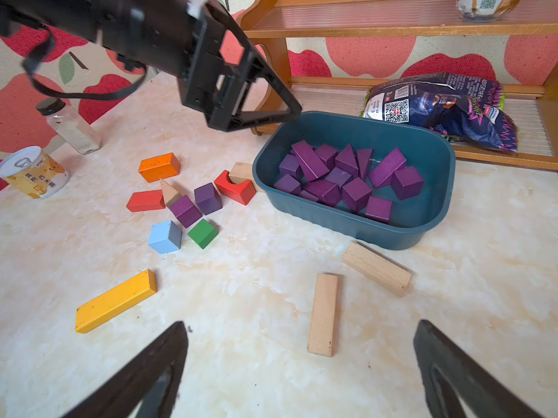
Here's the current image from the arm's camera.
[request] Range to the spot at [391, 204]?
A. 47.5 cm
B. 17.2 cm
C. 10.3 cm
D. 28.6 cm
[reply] D
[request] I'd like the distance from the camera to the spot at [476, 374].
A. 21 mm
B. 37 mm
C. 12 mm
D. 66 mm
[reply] D
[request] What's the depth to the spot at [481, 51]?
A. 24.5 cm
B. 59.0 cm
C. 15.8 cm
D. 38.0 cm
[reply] D
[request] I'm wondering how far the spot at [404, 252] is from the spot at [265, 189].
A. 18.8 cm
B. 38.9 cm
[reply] A
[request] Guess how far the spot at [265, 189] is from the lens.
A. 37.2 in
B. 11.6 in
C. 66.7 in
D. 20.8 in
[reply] B
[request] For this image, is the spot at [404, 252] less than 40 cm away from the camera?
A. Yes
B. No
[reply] A
